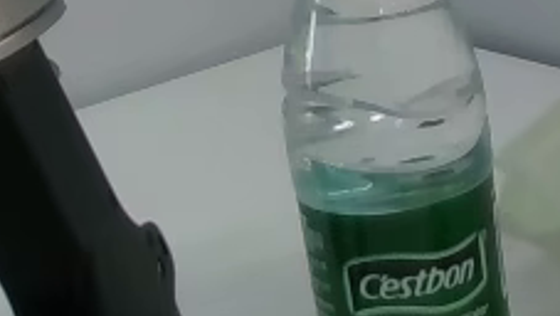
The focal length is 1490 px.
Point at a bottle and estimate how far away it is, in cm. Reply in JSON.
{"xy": [386, 107], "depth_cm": 41.9}
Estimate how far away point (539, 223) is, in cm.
49.8
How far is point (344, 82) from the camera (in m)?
0.422
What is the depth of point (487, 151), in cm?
43.8
